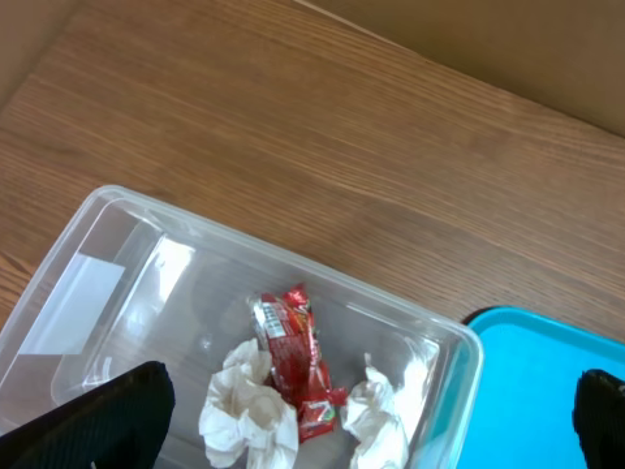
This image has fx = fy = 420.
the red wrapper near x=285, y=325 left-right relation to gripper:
left
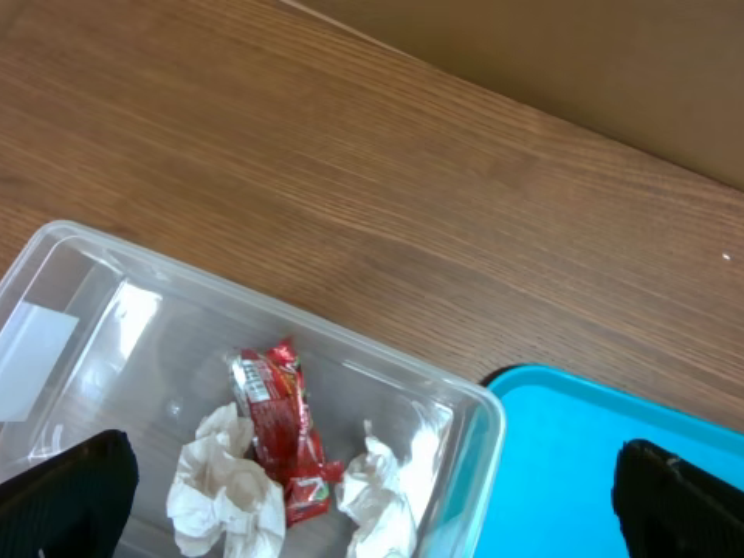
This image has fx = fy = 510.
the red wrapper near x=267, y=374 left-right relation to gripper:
left
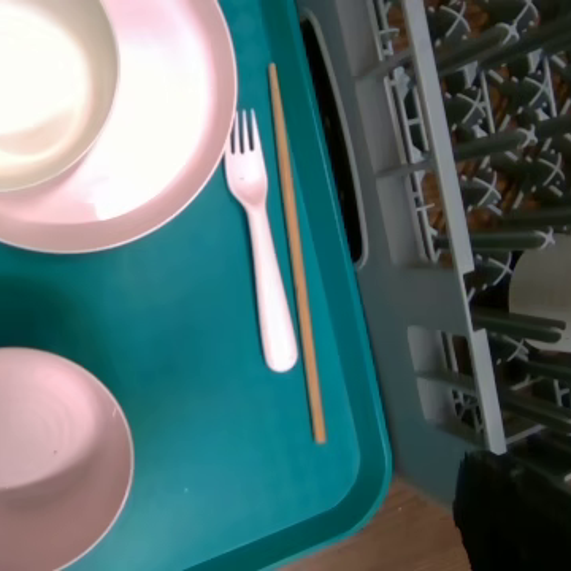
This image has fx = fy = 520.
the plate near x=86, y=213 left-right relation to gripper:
left
